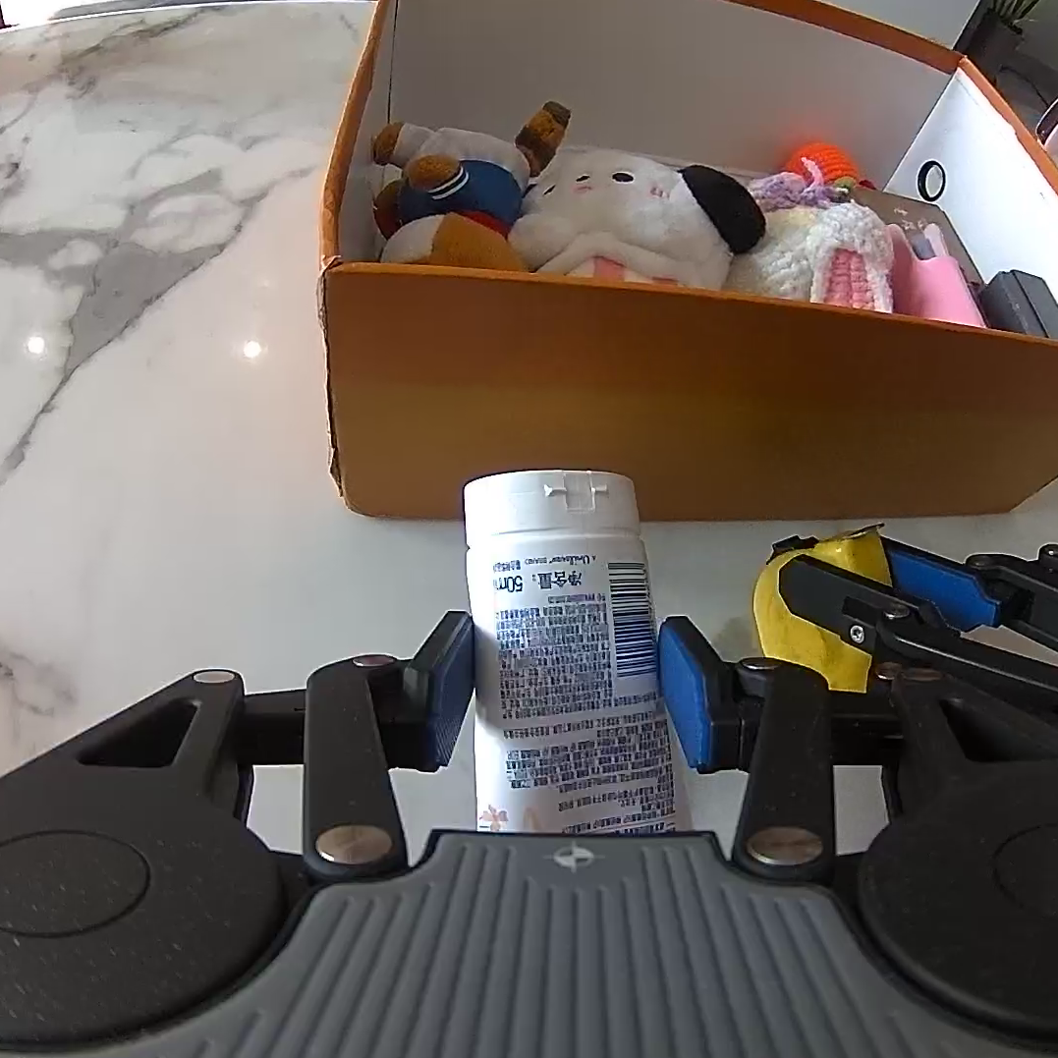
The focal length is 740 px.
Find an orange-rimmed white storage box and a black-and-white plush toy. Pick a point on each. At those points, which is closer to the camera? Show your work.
Orange-rimmed white storage box: at (730, 405), depth ≈ 19.8 cm
Black-and-white plush toy: at (605, 214), depth ≈ 24.1 cm
Compare the depths: 19.8 < 24.1
Answer: orange-rimmed white storage box
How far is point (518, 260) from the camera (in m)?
0.236
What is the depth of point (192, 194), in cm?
30.1
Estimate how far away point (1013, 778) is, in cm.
6.2
